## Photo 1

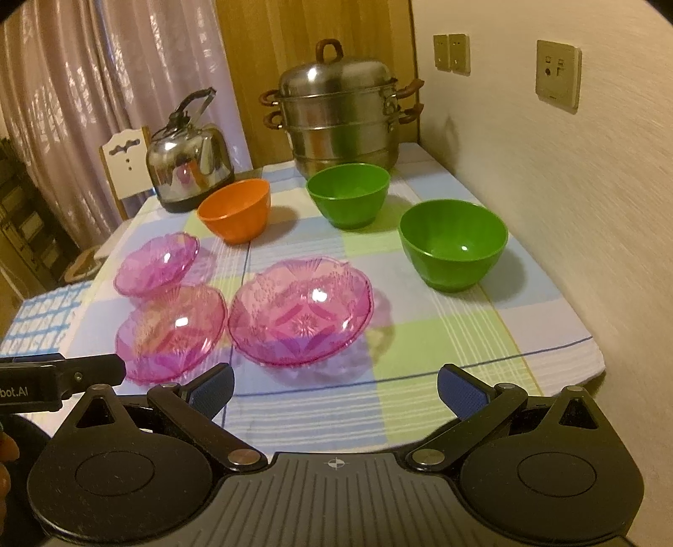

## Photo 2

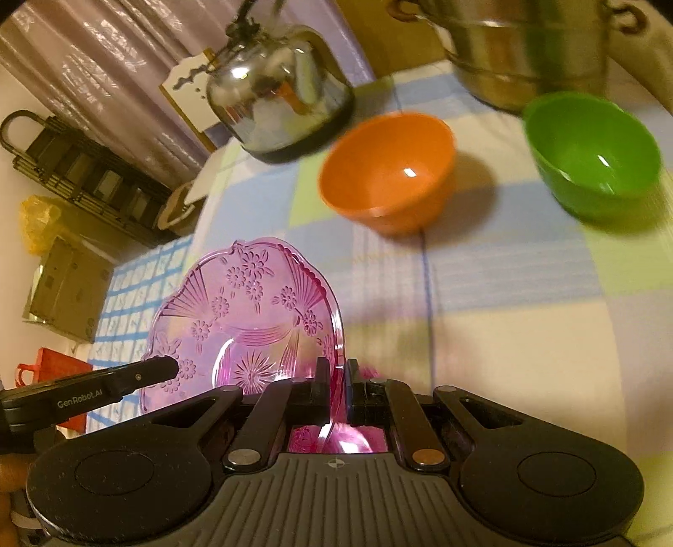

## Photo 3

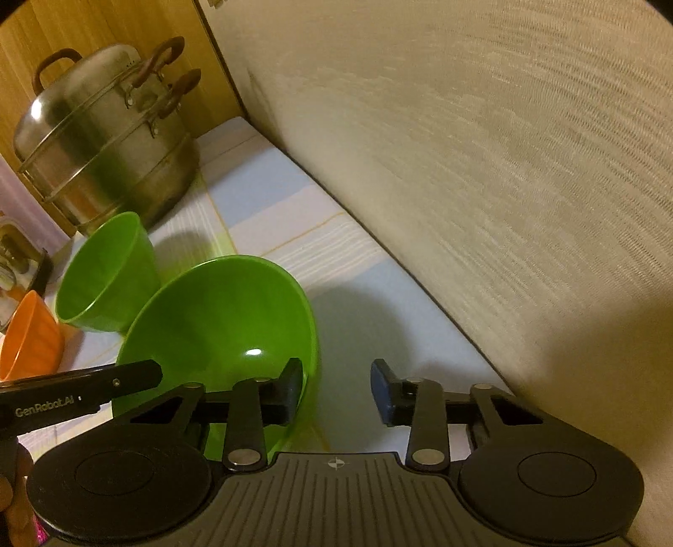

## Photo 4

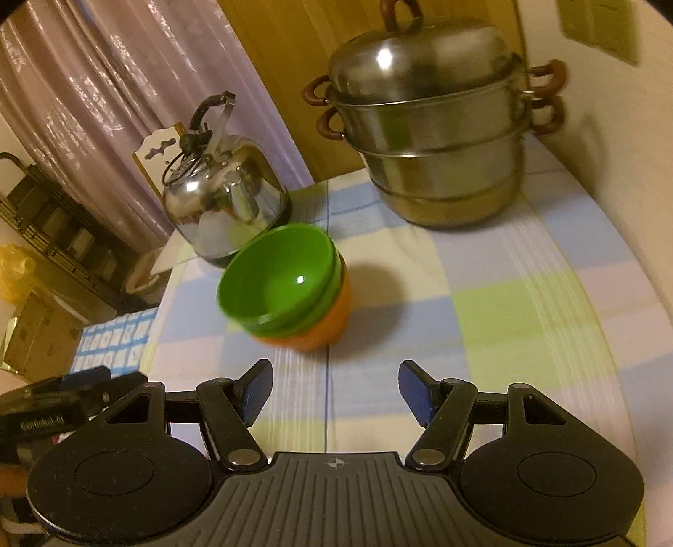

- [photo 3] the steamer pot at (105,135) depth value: 27.3 cm.
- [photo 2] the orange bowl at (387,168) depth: 34.9 cm.
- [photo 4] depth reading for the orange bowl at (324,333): 35.3 cm.
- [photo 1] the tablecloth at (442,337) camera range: 35.5 cm.
